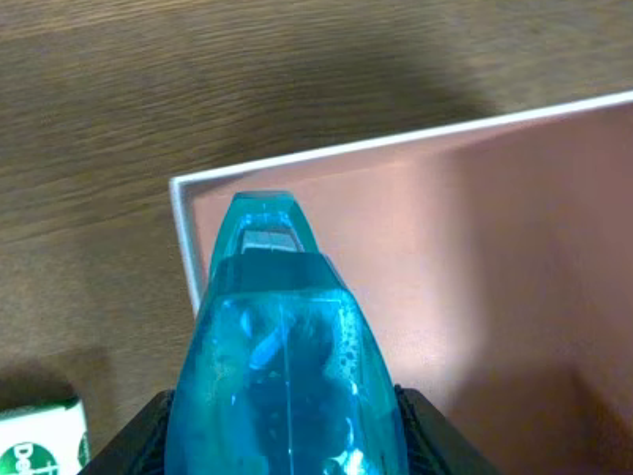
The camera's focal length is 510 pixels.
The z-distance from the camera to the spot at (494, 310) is 28.9 cm.
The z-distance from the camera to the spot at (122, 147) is 25.9 cm.
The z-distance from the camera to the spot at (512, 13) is 29.4 cm.
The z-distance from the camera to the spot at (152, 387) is 26.0 cm.
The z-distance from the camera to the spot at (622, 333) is 25.4 cm.
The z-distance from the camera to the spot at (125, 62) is 26.0 cm.
